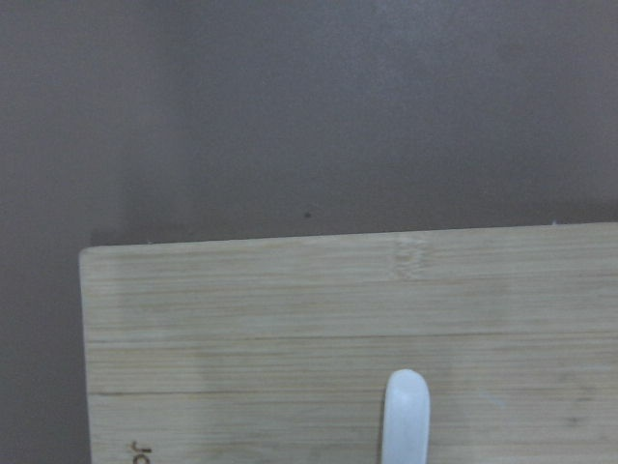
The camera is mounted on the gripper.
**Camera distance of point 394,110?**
19.8 centimeters

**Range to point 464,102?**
19.5 centimeters

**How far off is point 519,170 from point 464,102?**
3.8 centimeters

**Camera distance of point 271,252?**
18.5 centimeters

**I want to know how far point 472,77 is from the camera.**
19.4 centimeters

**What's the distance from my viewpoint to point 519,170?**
19.3 centimeters

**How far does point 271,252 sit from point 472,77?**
11.5 centimeters

